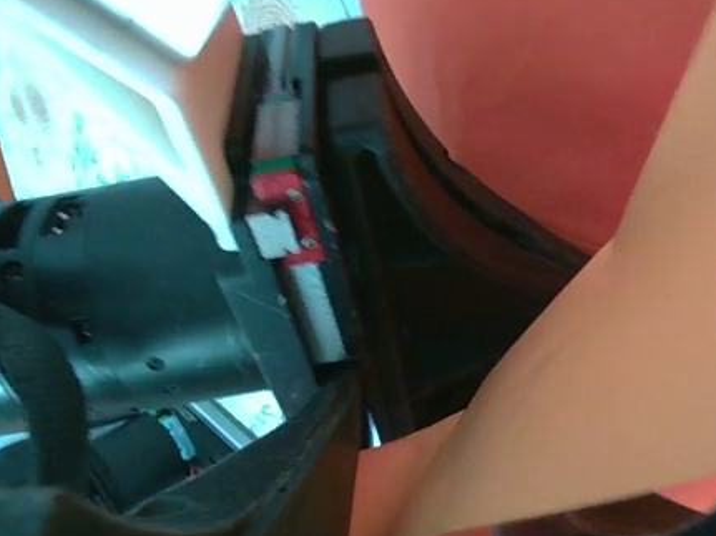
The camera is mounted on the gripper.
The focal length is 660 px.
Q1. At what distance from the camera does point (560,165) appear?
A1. ~18.9 cm

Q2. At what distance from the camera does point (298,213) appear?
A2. ~11.3 cm

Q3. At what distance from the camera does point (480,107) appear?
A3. ~20.5 cm

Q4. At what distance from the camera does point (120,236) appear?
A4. ~14.5 cm

